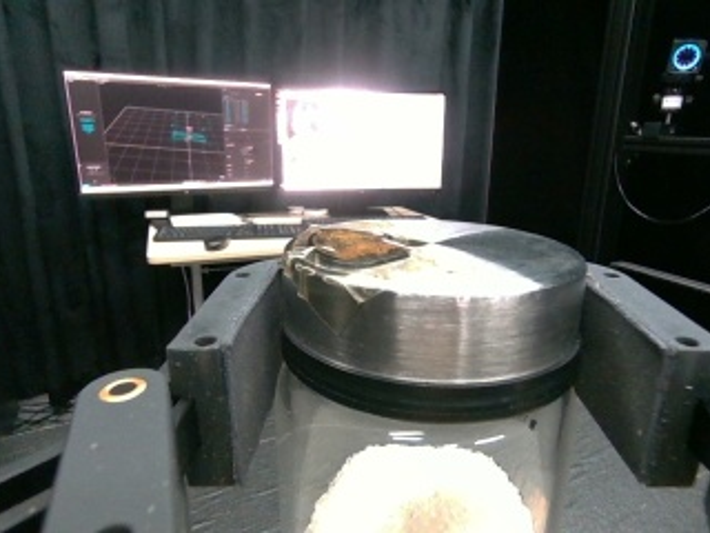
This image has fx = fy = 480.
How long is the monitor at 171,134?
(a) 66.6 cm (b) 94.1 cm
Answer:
a
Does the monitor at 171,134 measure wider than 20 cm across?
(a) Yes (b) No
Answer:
a
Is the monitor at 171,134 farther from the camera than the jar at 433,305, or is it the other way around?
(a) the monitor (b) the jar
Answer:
a
